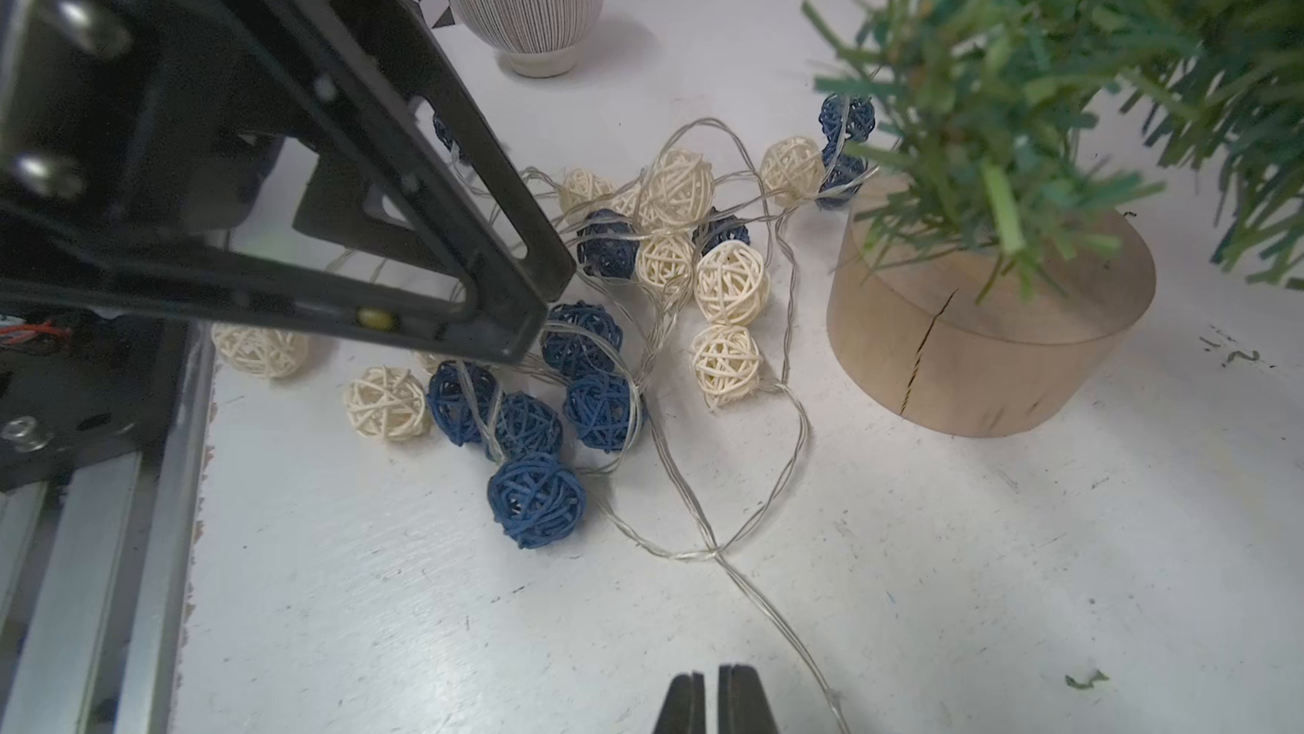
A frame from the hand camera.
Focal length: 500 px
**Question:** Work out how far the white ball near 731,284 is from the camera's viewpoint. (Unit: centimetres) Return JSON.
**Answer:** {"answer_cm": 21.1}

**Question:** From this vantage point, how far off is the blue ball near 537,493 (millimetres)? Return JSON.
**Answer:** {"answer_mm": 163}

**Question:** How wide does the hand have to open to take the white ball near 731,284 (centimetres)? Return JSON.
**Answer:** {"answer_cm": 3.1}

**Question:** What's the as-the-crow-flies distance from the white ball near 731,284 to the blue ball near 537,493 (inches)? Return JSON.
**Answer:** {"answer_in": 4.4}

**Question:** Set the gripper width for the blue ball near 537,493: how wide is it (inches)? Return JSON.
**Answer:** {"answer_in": 1.1}

